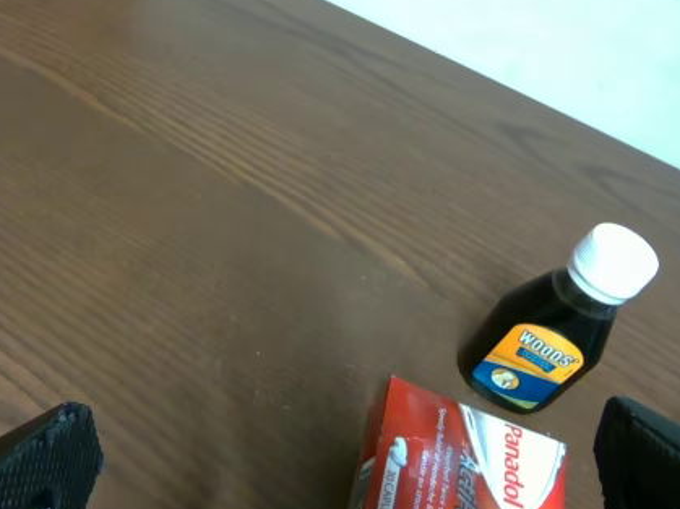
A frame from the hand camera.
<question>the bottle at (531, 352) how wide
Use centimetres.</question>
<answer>4.7cm.</answer>
